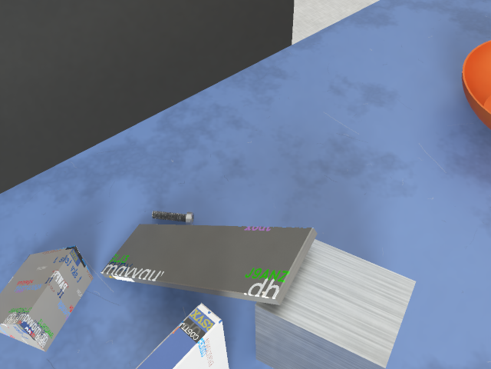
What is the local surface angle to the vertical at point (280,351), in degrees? 0°.
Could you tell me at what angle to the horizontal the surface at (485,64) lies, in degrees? 53°.
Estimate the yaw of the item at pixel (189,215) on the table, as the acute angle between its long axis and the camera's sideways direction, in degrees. 8°.
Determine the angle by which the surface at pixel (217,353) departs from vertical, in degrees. 0°.
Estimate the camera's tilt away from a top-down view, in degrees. 39°.
